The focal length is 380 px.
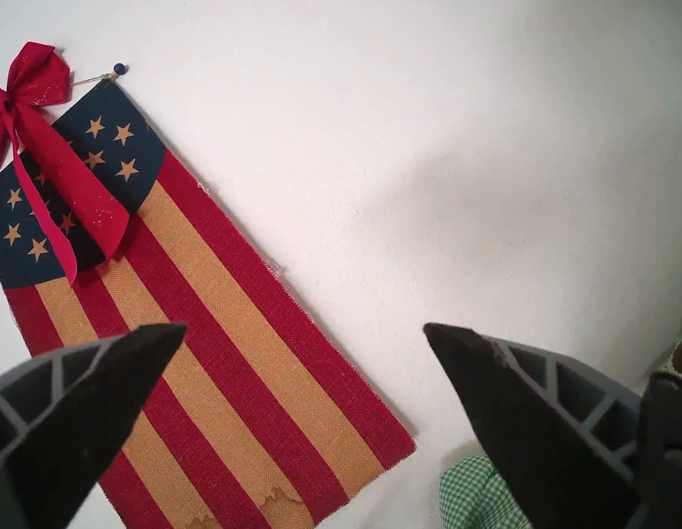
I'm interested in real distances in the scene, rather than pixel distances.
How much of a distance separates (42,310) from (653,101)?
0.95 m

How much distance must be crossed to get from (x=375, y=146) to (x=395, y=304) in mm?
215

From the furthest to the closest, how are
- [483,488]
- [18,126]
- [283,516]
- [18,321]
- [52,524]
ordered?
[18,126]
[18,321]
[283,516]
[483,488]
[52,524]

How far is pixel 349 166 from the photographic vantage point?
506mm

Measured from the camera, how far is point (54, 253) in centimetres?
49.8

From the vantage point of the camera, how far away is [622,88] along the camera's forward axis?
1.667 ft

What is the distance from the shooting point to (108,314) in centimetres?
47.3

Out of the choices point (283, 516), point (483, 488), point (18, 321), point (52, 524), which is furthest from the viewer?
point (18, 321)

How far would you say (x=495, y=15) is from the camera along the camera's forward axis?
0.54 metres

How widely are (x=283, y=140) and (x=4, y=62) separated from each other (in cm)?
65.4

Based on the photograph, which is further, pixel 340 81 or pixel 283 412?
pixel 340 81

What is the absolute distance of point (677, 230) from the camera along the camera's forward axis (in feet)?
1.53

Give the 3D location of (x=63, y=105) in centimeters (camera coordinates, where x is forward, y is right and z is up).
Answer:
(55.6, -48.0, 27.3)

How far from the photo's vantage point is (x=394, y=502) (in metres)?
0.42

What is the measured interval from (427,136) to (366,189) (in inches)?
4.47

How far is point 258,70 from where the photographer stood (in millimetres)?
543

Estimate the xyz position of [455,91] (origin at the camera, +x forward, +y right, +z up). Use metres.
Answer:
(0.519, 0.166, 0.243)

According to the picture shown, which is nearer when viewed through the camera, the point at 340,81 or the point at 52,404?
the point at 52,404

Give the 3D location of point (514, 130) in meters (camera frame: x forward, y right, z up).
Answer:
(0.504, 0.240, 0.180)

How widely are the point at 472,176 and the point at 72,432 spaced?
0.51 m

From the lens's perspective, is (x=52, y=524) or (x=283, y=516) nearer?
(x=52, y=524)

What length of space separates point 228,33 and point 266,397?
1.836 ft

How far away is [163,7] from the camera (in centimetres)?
58.1
